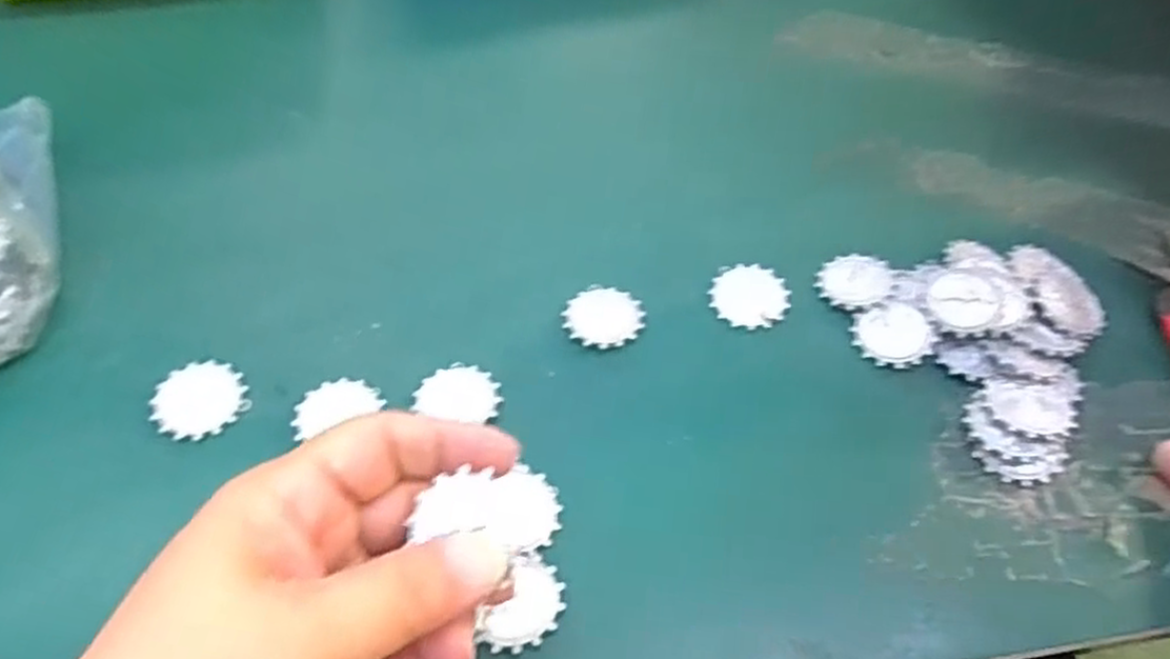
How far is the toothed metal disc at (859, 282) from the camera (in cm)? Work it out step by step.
Endpoints: (815, 282), (894, 282)
Real span ≈ 3.6 cm
Apparent span = 894 − 815 = 79 px
Focal length ≈ 790 px
Depth = focal length × real span ÷ apparent span = 790 × 3.6 ÷ 79 = 36.0 cm
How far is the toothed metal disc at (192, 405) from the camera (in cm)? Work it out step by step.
Endpoints: (147, 403), (250, 403)
Real span ≈ 4.2 cm
Apparent span = 250 − 147 = 103 px
Depth = focal length × real span ÷ apparent span = 790 × 4.2 ÷ 103 = 32.2 cm
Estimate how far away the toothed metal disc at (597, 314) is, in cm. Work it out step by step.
Endpoints: (560, 314), (645, 314)
Real span ≈ 3.8 cm
Apparent span = 645 − 560 = 85 px
Depth = focal length × real span ÷ apparent span = 790 × 3.8 ÷ 85 = 35.3 cm
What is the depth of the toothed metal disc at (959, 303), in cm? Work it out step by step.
Endpoints: (924, 299), (1003, 299)
Real span ≈ 3.4 cm
Apparent span = 1003 − 924 = 79 px
Depth = focal length × real span ÷ apparent span = 790 × 3.4 ÷ 79 = 34.0 cm
